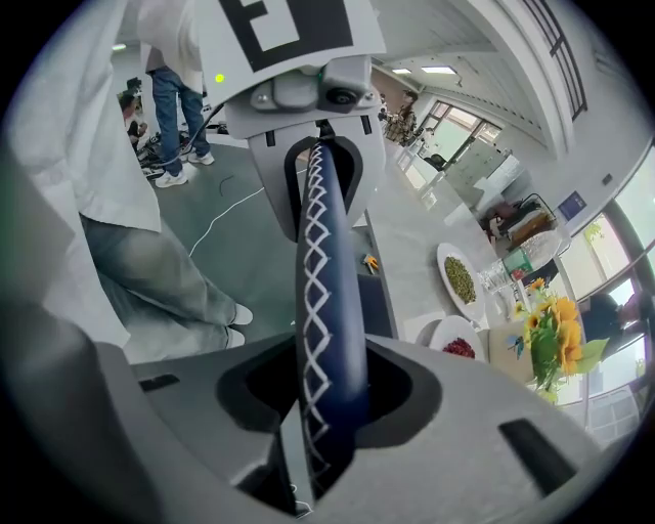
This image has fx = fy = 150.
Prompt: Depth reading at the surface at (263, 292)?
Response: That's 83.1 cm.

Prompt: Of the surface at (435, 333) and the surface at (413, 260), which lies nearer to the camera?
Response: Pretty sure it's the surface at (435, 333).

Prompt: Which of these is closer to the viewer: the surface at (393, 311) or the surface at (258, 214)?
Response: Going with the surface at (393, 311).

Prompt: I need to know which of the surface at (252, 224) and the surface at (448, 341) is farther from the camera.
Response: The farther one is the surface at (252, 224).

